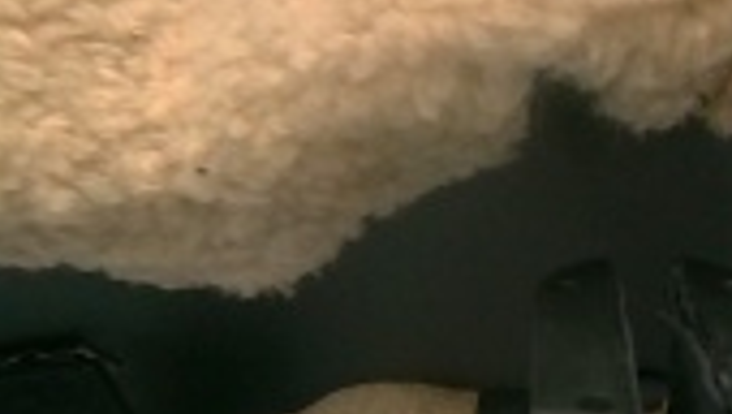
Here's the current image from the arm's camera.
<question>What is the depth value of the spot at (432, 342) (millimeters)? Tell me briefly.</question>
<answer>Seen from the camera, the spot at (432, 342) lies at a depth of 156 mm.</answer>
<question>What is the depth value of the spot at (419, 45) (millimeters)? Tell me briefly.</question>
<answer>Seen from the camera, the spot at (419, 45) lies at a depth of 93 mm.</answer>
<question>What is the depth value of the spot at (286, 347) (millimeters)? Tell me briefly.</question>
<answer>Seen from the camera, the spot at (286, 347) lies at a depth of 158 mm.</answer>
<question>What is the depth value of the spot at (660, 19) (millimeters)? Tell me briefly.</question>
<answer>Seen from the camera, the spot at (660, 19) lies at a depth of 72 mm.</answer>
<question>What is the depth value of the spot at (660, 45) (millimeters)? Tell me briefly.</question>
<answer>Seen from the camera, the spot at (660, 45) lies at a depth of 73 mm.</answer>
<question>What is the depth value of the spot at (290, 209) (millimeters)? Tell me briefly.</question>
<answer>Seen from the camera, the spot at (290, 209) lies at a depth of 91 mm.</answer>
